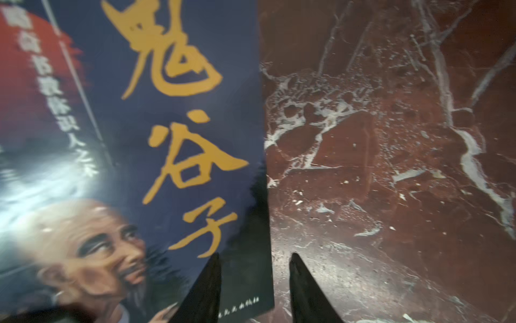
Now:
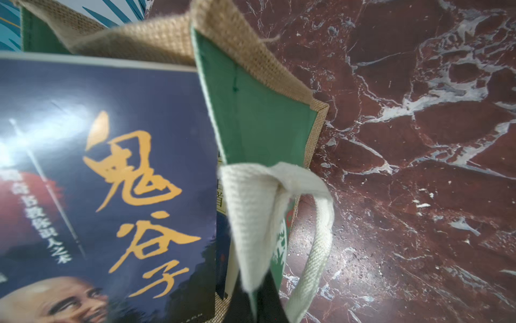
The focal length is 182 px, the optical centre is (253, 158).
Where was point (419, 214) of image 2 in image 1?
[299, 210]
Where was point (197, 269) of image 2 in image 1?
moved
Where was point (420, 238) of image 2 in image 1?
[305, 228]
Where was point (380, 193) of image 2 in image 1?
[274, 202]
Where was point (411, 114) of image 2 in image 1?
[274, 143]
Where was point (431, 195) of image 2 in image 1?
[301, 193]
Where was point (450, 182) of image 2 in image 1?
[307, 181]
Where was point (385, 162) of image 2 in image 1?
[271, 179]
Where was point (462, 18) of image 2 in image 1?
[280, 82]
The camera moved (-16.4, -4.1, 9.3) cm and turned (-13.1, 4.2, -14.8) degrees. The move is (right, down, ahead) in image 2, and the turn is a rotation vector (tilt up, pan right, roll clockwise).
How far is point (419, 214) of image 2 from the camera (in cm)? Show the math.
Match in image 1: (299, 210)
Lens distortion: small
With the camera's turn undone = (299, 210) rotated by (13.1, -4.2, 14.8) degrees = (275, 175)
Parallax in x = 275 - 419 = -144 px
Pixels from centre = 275 - 253 = 22 px
Depth = (focal length × move right - pixels from centre × move ahead) / parallax = (182 × (-16.4) - 22 × 9.3) / (-144) = (-2984.8 - 204.6) / (-144) = -3189.4 / (-144) = 22.1 cm
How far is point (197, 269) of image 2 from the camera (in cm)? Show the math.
Match in image 1: it moved, so can't triangulate
Depth ≈ 12.0 cm
